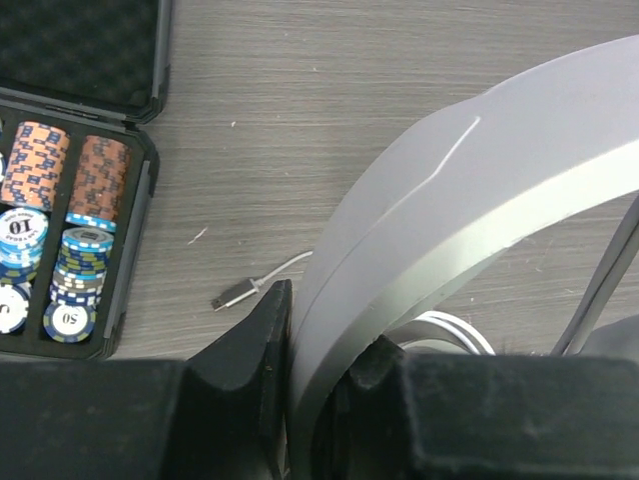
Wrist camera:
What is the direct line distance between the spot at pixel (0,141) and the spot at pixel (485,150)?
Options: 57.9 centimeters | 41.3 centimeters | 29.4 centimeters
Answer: 41.3 centimeters
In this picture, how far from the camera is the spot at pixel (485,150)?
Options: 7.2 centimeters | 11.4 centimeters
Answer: 7.2 centimeters
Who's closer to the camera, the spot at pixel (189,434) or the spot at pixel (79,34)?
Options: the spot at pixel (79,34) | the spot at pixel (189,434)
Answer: the spot at pixel (189,434)
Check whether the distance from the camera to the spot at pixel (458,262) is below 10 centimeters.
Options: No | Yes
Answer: Yes
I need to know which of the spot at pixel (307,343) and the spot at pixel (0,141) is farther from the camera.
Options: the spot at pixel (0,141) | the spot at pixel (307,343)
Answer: the spot at pixel (0,141)
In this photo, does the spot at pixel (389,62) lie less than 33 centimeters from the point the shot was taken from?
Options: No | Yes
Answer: No
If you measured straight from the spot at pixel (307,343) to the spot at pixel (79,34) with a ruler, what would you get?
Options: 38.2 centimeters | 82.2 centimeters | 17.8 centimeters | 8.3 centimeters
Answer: 38.2 centimeters
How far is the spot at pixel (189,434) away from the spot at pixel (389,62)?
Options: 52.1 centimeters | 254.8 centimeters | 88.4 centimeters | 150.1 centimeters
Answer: 52.1 centimeters
